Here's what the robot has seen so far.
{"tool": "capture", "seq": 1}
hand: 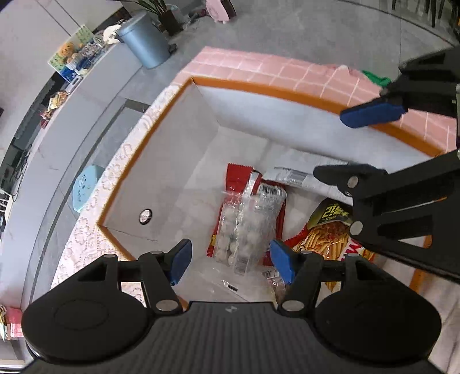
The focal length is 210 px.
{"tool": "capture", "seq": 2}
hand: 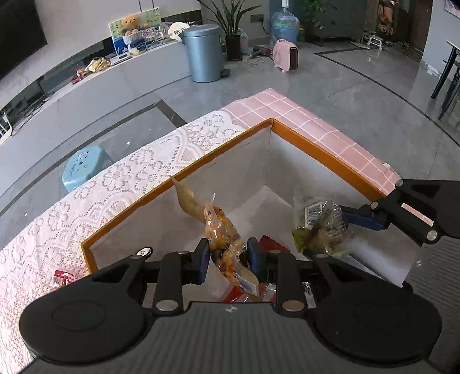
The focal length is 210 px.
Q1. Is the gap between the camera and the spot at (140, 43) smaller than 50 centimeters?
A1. no

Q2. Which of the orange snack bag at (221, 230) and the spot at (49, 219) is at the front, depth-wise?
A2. the orange snack bag at (221, 230)

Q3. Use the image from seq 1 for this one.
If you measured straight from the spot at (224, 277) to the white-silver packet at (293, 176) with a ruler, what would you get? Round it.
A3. about 15 centimeters

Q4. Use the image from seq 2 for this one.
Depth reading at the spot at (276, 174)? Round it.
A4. about 26 centimeters

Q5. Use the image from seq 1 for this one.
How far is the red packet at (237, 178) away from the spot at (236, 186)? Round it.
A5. about 1 centimeter

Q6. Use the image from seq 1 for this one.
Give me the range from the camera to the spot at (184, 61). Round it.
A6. about 118 centimeters

